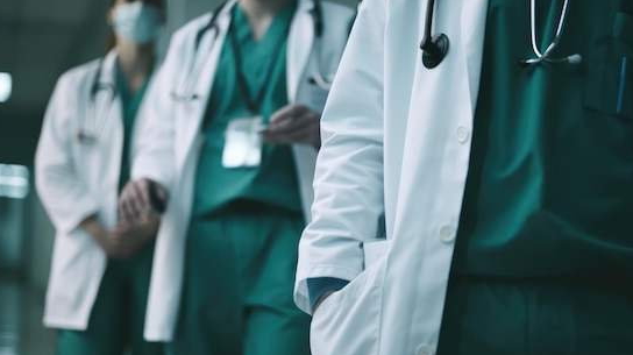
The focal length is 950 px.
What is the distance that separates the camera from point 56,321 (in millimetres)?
2680

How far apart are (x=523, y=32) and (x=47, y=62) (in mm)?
2039

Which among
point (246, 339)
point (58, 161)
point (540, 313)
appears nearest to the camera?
point (540, 313)

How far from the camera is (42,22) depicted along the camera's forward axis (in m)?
2.89

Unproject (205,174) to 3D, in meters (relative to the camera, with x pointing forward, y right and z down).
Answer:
(2.24, -0.26, -0.01)

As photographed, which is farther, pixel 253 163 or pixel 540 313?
pixel 253 163

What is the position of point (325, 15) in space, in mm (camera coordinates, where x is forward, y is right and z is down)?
(2313, 21, -394)

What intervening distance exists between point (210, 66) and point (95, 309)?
780 mm

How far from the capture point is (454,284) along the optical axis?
1.05 m

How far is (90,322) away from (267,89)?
88 cm

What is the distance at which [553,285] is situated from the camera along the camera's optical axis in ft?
3.34

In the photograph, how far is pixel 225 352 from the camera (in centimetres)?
214

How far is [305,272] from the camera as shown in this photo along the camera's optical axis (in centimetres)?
113

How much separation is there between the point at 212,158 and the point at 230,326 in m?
0.40

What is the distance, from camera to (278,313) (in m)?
2.01

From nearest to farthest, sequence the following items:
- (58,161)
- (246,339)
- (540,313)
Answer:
(540,313)
(246,339)
(58,161)

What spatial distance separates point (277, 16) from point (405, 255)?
4.43 feet

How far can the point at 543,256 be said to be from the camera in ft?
3.31

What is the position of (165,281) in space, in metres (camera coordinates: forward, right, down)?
(2.30, -0.37, 0.25)

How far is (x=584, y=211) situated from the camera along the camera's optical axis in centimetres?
105

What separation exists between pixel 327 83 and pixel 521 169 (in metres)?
1.18

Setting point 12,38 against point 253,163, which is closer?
point 253,163

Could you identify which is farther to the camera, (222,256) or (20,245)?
(20,245)
